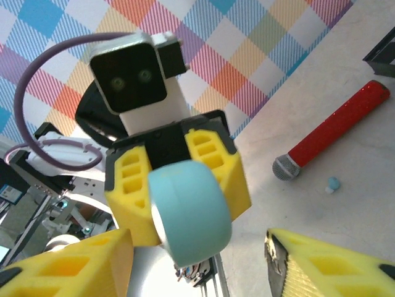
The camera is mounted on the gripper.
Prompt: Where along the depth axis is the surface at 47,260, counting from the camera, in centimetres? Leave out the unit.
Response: 7

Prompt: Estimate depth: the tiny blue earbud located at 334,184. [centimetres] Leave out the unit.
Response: 39

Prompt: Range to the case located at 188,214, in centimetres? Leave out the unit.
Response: 9

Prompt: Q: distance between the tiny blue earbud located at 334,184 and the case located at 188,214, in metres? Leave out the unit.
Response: 0.37

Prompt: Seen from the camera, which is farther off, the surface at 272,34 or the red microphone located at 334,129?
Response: surface at 272,34

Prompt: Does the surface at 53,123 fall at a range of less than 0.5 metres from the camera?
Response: no

